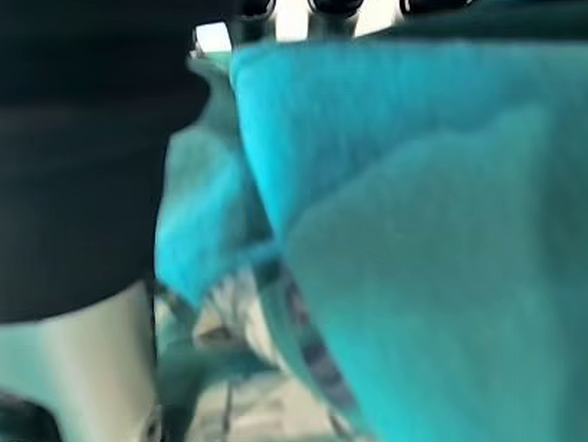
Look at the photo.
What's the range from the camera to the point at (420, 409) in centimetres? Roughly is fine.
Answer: 7
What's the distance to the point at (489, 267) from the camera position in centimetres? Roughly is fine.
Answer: 7
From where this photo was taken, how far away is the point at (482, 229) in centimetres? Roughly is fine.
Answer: 7
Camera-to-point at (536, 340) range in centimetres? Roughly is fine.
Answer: 7
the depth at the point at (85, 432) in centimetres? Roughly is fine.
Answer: 7
